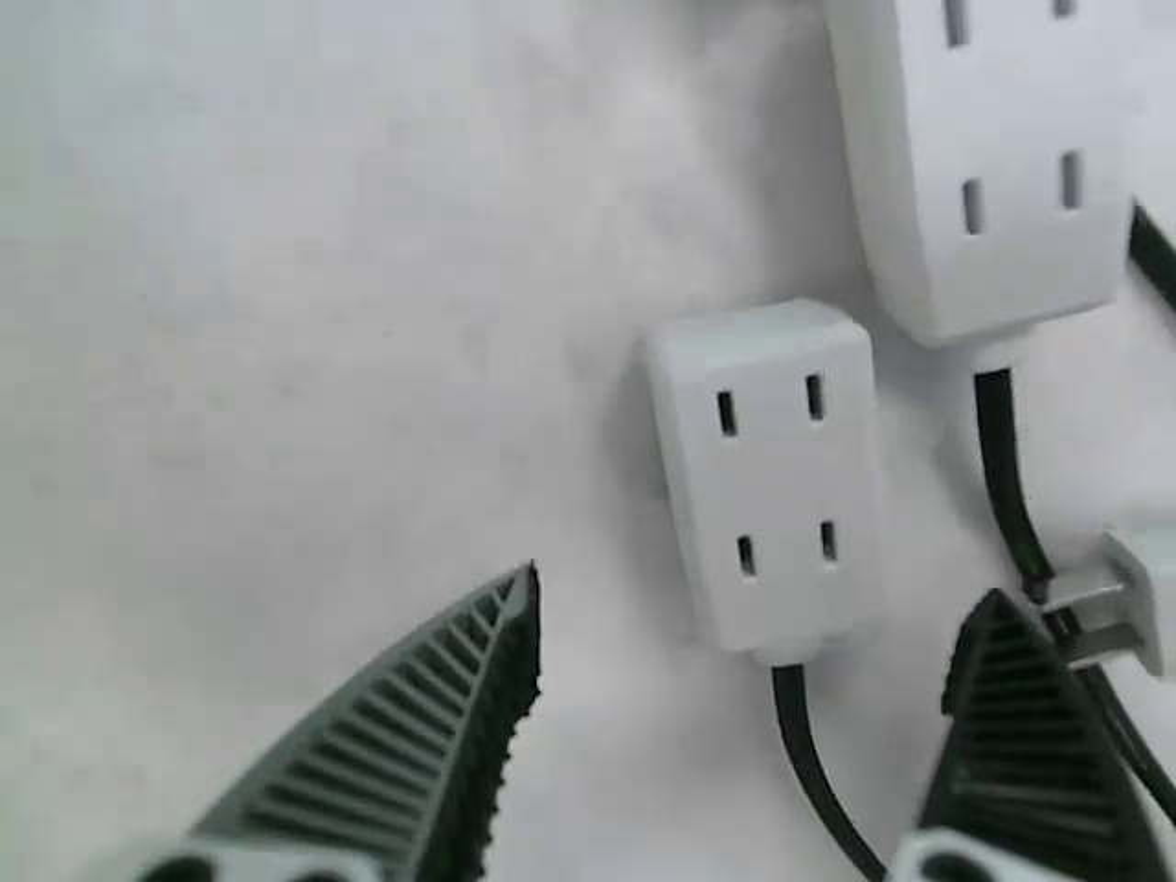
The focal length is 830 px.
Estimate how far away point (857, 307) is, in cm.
11.7
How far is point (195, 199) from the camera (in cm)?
11.1
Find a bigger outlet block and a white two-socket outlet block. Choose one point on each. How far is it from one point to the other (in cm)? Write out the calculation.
Bigger outlet block: pixel (974, 149), depth ≈ 10.0 cm
White two-socket outlet block: pixel (774, 478), depth ≈ 11.5 cm
Gap in the image plane ≈ 4.5 cm
Depth gap = 11.5 - 10.0 = 1.5 cm
Total distance = √(gap in the image plane² + depth gap²) = √(4.5² + 1.5²) = 4.7 cm
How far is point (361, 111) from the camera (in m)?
0.107
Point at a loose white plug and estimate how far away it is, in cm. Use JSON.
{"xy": [1129, 599], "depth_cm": 12.2}
